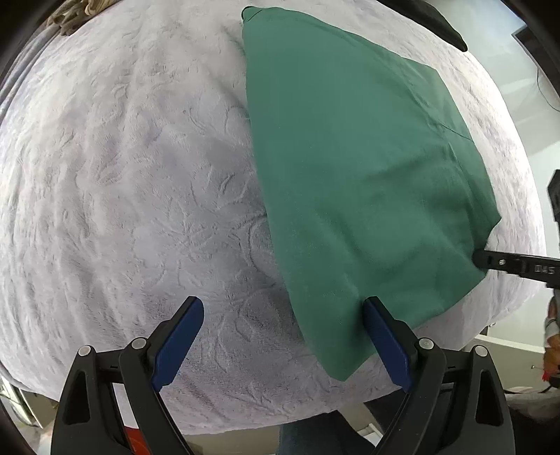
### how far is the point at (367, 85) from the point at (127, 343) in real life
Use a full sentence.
Measured point to point, the point at (127, 343) and the point at (367, 85) are 11.8in apart.

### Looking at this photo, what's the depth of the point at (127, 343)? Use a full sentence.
Looking through the camera, the point at (127, 343) is about 5.2in away.

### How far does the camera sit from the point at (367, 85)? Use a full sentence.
The point at (367, 85) has a depth from the camera of 5.7in.

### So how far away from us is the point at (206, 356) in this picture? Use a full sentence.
Measured from the camera, the point at (206, 356) is 5.6in away.

